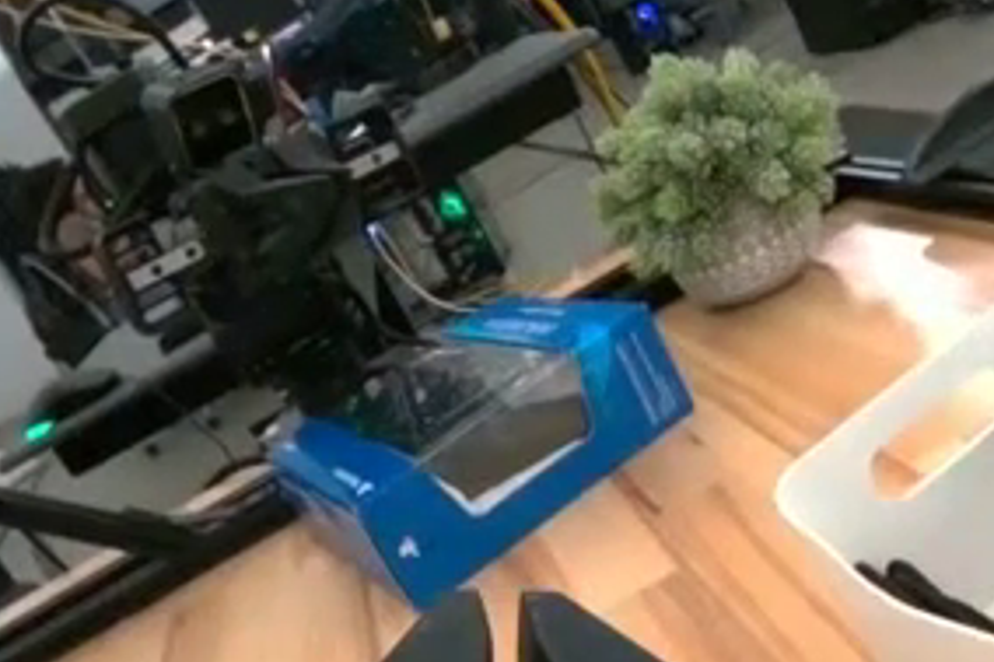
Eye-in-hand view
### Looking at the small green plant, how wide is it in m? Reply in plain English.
The small green plant measures 0.126 m across.

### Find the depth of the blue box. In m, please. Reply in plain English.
The blue box has a depth from the camera of 0.568 m.

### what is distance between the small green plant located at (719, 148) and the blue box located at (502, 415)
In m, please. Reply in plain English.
The small green plant located at (719, 148) and the blue box located at (502, 415) sit about 0.195 m from each other.

